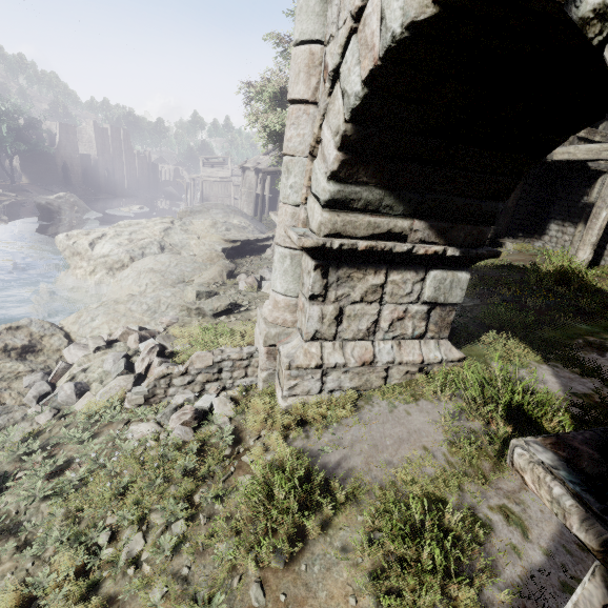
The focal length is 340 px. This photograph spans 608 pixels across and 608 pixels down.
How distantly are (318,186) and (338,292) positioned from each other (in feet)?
4.74

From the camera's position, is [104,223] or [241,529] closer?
[241,529]

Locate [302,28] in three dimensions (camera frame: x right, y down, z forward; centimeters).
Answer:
(-1, -333, 412)

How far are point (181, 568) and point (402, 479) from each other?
237 cm

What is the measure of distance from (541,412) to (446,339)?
5.89ft

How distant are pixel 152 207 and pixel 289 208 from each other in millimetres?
69948

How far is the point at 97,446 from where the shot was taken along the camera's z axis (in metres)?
4.77

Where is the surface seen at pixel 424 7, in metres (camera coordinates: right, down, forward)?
(0.74, -1.82, 2.07)

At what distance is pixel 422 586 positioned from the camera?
2.71 m

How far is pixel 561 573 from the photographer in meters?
2.67

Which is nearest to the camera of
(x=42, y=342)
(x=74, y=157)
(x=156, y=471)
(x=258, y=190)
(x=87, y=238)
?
(x=156, y=471)

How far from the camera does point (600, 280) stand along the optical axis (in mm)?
9661

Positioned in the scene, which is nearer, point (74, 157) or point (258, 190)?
point (258, 190)

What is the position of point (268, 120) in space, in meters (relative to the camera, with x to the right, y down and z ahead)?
(-1.62, -8.60, 15.94)

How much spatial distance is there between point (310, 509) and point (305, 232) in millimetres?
3215

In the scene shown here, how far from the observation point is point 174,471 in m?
4.03

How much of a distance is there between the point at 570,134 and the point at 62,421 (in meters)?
8.55

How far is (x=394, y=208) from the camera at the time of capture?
422 cm

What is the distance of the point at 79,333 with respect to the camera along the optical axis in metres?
8.75

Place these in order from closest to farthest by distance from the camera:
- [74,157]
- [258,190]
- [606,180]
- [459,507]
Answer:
[459,507], [606,180], [258,190], [74,157]

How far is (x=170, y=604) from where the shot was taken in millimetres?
2914

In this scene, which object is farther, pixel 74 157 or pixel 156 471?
pixel 74 157

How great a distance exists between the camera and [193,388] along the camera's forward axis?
5.62m
